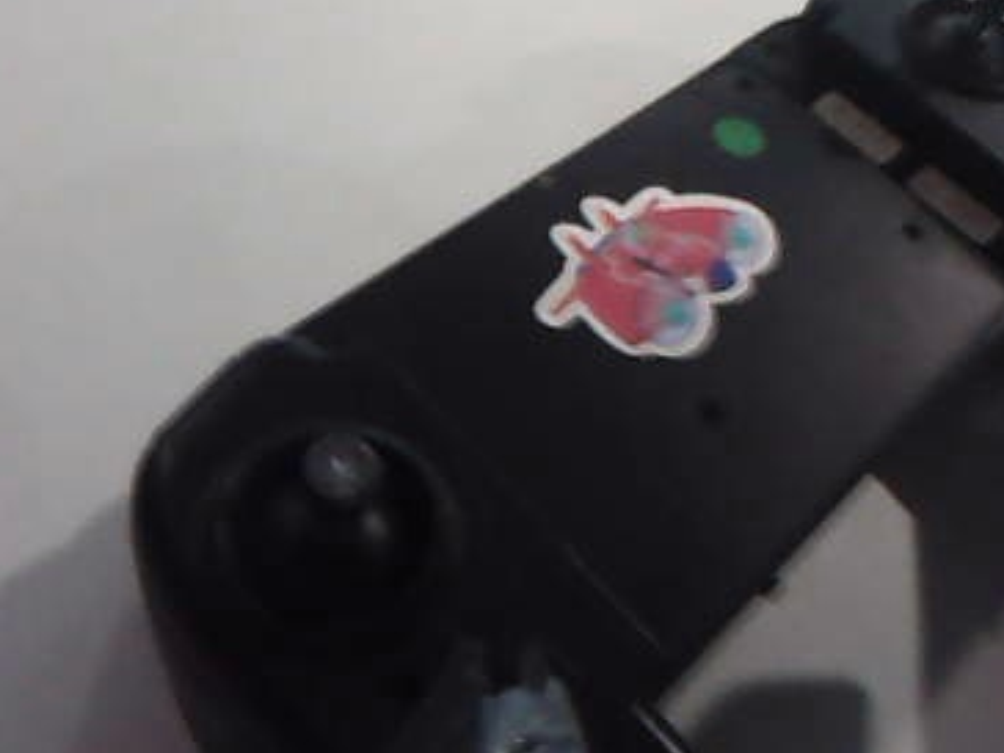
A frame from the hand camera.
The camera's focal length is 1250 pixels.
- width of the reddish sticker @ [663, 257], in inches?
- approx. 1.4 inches
